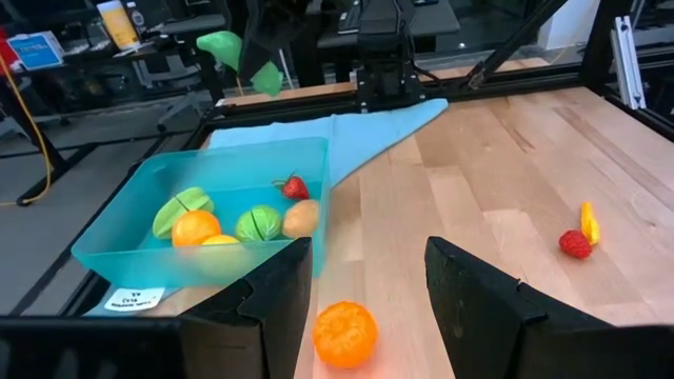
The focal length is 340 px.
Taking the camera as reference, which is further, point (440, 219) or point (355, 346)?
point (440, 219)

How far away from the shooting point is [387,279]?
1.102 ft

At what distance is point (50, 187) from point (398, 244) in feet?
9.283

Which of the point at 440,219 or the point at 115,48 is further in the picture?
the point at 115,48

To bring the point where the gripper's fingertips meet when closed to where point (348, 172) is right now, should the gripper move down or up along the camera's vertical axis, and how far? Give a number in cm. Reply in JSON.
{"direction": "up", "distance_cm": 4.8}

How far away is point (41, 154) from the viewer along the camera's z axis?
2.775 m

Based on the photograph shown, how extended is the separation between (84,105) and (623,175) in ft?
13.657

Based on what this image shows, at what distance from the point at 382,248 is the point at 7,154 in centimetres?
383.7

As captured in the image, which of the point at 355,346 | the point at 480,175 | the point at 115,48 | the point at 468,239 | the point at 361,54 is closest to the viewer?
the point at 355,346

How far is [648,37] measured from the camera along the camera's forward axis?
8.606 ft

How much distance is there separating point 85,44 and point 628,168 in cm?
233.3

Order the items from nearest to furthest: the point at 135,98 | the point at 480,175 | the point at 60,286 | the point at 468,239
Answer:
the point at 468,239, the point at 480,175, the point at 60,286, the point at 135,98

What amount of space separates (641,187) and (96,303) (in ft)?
2.011

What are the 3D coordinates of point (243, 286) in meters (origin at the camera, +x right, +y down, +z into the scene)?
(-0.020, 0.020, 0.071)

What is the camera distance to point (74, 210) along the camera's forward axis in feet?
6.712

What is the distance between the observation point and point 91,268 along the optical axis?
1.109 ft

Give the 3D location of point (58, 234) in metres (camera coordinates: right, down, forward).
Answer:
(-1.566, 0.230, 1.875)

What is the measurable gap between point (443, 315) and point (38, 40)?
7.621 feet

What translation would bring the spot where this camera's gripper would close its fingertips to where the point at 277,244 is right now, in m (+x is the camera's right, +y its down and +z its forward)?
(-0.067, 0.028, 0.203)

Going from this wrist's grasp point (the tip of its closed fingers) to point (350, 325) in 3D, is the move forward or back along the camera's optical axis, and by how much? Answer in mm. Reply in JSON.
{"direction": "forward", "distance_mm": 150}

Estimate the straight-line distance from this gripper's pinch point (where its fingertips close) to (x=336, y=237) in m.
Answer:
0.284

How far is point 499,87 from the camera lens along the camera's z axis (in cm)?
61.1

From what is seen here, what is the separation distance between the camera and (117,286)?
0.360m

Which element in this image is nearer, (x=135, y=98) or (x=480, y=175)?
(x=480, y=175)

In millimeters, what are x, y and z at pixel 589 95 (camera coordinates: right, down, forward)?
(427, -167, 578)

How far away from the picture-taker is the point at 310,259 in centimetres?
9.6

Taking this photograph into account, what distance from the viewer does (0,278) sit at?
166.0 centimetres
